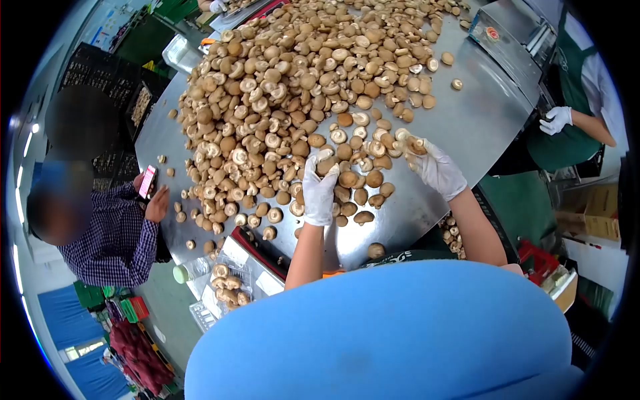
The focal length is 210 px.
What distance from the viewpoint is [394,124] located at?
0.498 metres

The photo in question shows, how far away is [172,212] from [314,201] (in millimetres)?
669

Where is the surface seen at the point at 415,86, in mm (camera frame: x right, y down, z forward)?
(254, -312, 443)

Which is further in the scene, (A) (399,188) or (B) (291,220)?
(B) (291,220)

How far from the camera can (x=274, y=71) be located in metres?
0.402

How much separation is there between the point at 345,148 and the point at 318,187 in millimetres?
168

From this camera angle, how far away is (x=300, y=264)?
40.2 centimetres

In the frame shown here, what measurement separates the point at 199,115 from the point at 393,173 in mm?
521

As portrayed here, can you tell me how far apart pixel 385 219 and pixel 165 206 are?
29.68 inches

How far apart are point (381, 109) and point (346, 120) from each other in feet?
0.339

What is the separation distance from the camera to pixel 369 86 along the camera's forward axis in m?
0.459

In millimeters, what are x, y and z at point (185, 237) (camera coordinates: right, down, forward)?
(-536, 139, 672)

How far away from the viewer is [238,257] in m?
0.490

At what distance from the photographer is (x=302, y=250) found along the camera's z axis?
0.406 m

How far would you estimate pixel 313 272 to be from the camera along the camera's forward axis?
408 millimetres

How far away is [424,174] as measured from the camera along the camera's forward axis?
0.384 meters

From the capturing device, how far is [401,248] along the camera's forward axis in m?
0.514

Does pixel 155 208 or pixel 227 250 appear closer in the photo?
pixel 227 250

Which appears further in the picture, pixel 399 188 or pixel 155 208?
pixel 155 208

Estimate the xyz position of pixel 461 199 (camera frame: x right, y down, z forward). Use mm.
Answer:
(283, -7, 343)

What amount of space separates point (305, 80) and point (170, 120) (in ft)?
2.276
